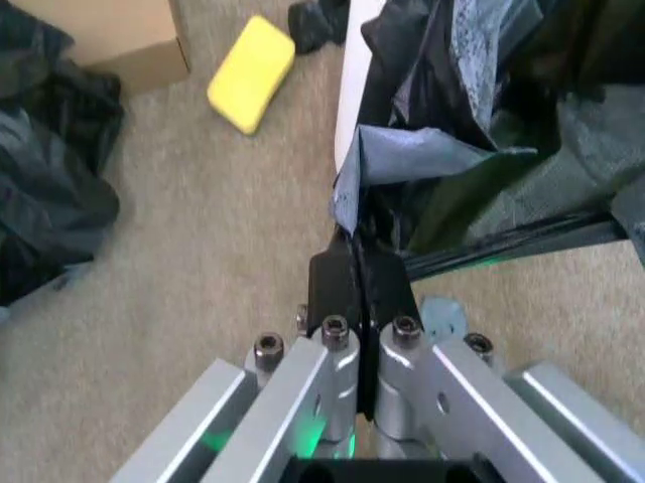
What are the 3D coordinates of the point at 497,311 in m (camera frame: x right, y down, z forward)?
(0.225, 0.065, 0.417)

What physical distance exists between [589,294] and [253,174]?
46.2cm

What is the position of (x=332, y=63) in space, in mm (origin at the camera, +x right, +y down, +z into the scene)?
(14, -190, 455)

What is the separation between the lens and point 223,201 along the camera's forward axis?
0.402 metres

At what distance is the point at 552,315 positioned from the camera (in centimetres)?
42.5

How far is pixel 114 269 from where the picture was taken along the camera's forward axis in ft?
1.224

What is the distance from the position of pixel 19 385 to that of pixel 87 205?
0.543 ft

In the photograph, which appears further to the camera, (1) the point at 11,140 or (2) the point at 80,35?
(2) the point at 80,35

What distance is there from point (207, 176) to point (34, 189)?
0.166 metres

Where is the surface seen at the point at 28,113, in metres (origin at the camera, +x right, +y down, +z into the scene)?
(-0.263, -0.089, 0.287)

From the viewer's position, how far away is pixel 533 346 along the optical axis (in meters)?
0.413

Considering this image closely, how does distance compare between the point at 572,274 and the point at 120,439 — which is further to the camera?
the point at 572,274

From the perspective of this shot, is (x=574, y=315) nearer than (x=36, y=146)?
No

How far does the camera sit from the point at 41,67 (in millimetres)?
291

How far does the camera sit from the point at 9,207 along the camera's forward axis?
0.295 m

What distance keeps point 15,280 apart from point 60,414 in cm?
11.7

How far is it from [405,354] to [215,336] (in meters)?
0.326

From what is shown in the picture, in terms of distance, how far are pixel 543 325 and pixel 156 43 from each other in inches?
21.43

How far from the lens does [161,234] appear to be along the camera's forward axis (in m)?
0.387

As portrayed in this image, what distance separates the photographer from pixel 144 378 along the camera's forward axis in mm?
357

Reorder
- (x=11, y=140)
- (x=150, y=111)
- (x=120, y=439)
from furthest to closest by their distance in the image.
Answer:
(x=150, y=111) → (x=120, y=439) → (x=11, y=140)

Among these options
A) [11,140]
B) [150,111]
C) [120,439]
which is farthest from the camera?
[150,111]

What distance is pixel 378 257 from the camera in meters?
0.120
